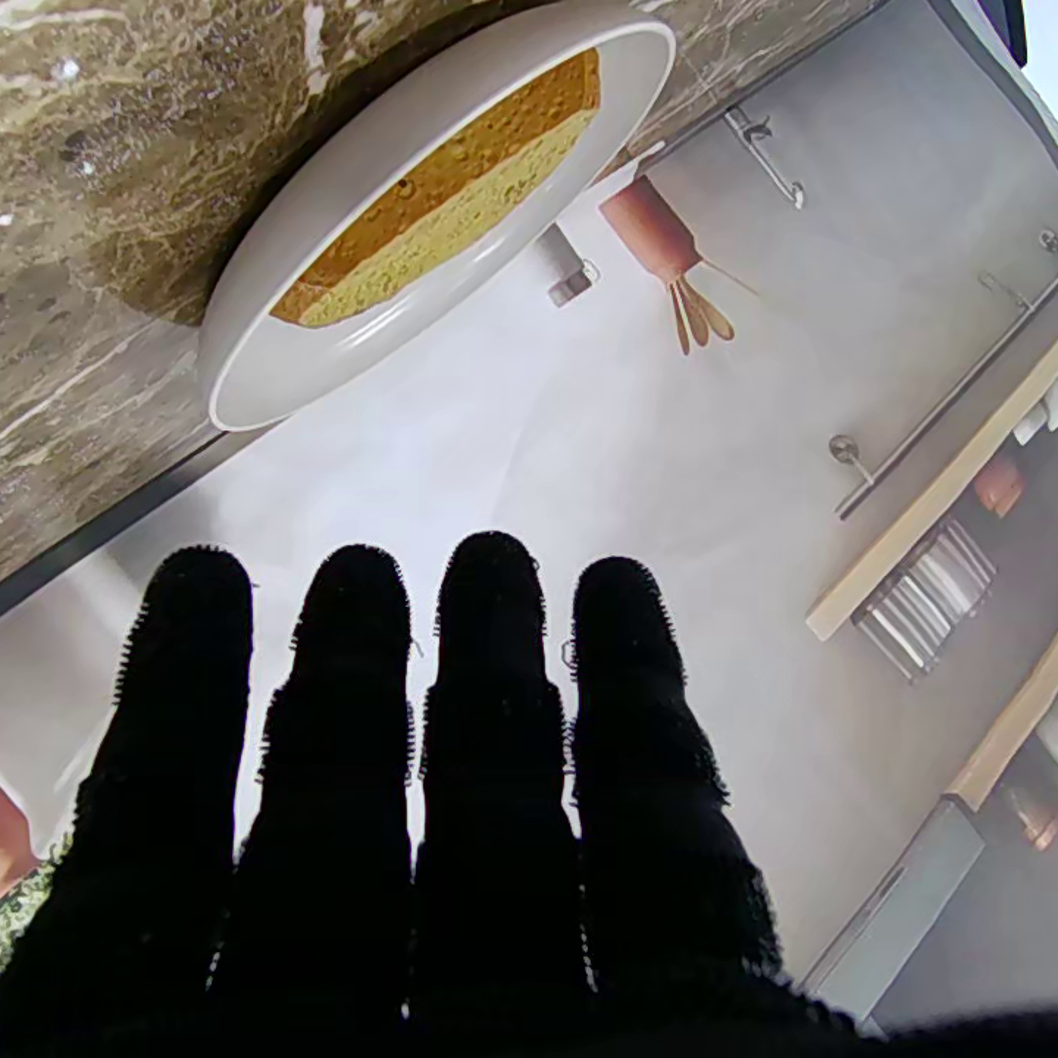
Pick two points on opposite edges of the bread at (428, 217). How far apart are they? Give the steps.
Physical span ≈ 15.1 cm
Edge pixels: (298, 324), (598, 78)
Span in the image = √((598 - 298)² + (324 - 78)²) = 388 px
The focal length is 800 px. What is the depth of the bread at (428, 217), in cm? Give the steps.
Depth = focal length × physical span / span in the image = 800 × 15.1 / 388 = 31.1 cm
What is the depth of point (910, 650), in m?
0.76
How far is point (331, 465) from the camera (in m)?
0.65
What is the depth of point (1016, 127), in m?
0.96
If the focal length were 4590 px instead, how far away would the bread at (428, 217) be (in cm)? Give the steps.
Depth = focal length × physical span / span in the image = 4590 × 15.1 / 388 = 178.6 cm
